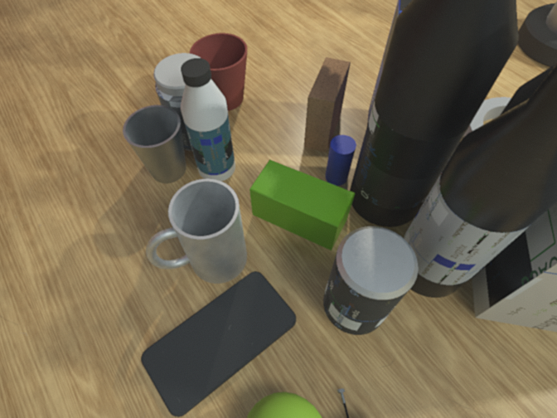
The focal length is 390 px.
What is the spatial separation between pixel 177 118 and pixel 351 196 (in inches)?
8.89

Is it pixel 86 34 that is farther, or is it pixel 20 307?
pixel 86 34

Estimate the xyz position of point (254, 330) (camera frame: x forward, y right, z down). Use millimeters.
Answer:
(406, -27, 128)

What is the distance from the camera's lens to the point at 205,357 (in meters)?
0.391

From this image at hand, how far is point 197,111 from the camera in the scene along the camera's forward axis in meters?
0.412

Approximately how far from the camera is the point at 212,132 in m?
0.437

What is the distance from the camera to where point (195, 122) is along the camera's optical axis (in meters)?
0.422

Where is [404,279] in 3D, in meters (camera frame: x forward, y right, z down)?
(0.317, 0.099, 0.056)

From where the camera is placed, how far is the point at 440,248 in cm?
35.5

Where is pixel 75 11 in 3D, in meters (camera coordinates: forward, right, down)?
(0.734, -0.402, -0.390)

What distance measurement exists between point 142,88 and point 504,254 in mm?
548

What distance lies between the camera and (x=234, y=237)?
375 mm

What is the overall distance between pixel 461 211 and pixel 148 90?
0.502m

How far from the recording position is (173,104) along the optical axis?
0.465 metres

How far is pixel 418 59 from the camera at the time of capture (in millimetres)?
293

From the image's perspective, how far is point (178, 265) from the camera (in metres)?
0.422

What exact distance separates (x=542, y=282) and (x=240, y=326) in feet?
0.897

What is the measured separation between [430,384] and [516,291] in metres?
0.121

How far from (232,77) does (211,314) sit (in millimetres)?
316
